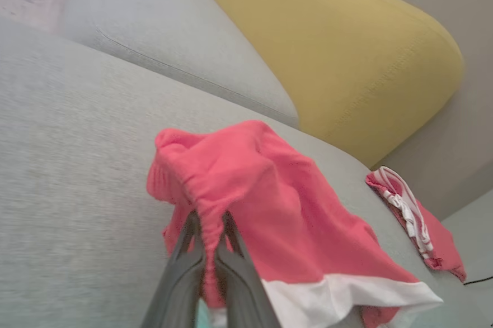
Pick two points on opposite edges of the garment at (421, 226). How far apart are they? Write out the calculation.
Real size ~ 24.8 cm
Edges: (379, 168), (462, 282)
Size in the image = sqrt((462 - 379)**2 + (282 - 168)**2) = 141 px
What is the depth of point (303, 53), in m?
0.814
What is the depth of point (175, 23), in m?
0.583
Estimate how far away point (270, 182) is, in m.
0.118
